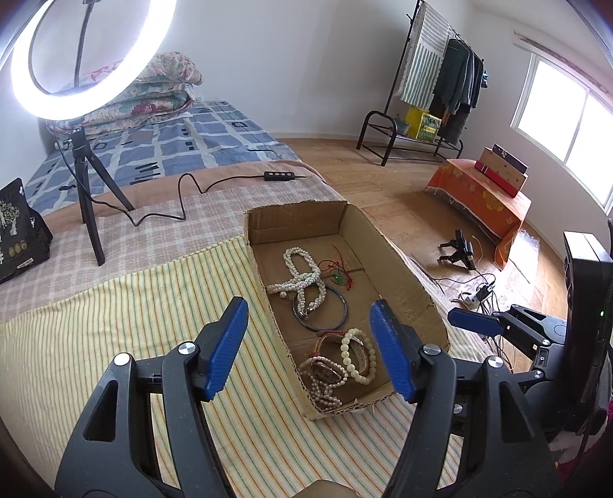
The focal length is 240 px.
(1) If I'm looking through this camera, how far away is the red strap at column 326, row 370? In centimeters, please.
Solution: 19.5
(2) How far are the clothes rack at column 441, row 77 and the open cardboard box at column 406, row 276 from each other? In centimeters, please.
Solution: 213.9
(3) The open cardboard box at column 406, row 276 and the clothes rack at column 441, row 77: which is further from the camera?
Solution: clothes rack
